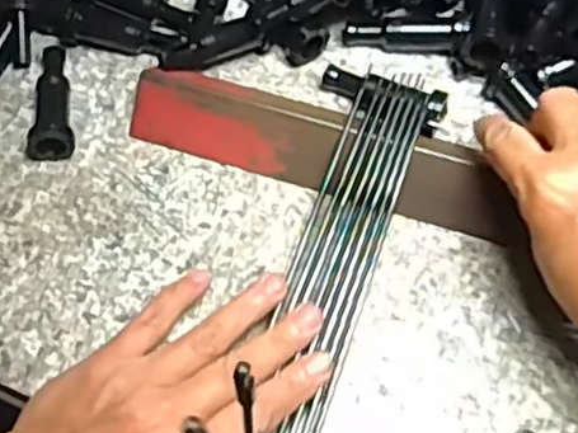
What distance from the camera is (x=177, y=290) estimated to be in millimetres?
383

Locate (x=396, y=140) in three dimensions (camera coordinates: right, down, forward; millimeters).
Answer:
(52, -38, 416)

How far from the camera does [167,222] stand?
1.379 ft

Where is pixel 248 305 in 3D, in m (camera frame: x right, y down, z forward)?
(-0.019, 0.040, 0.377)

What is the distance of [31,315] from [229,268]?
9.9cm

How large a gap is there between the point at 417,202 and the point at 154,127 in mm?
142

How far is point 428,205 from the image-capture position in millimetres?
434

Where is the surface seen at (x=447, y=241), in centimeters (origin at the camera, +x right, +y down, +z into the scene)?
(7.8, 1.2, 42.4)

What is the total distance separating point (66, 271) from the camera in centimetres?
40.7

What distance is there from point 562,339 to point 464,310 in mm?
46

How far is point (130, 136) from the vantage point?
0.44m

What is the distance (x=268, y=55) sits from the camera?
469mm

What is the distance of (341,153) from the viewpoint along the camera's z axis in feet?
1.36

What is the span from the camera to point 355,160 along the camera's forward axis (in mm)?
413

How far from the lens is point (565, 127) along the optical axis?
1.166 ft
